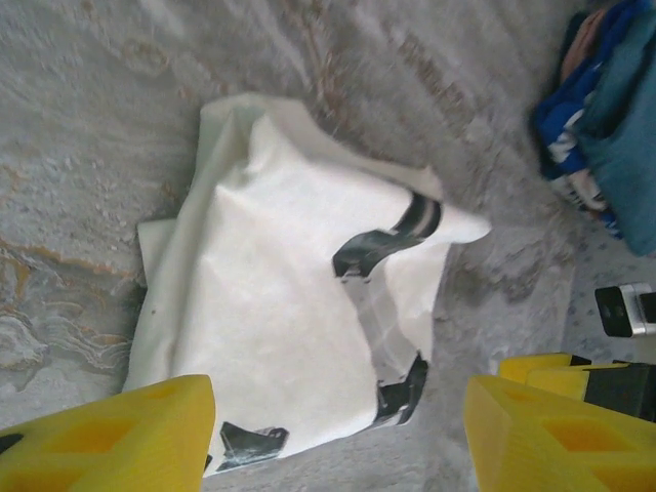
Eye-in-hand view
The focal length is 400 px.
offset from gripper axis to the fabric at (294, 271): Left 2.6 centimeters; down 4.7 centimeters.
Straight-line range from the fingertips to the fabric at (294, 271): 15.4 centimeters.
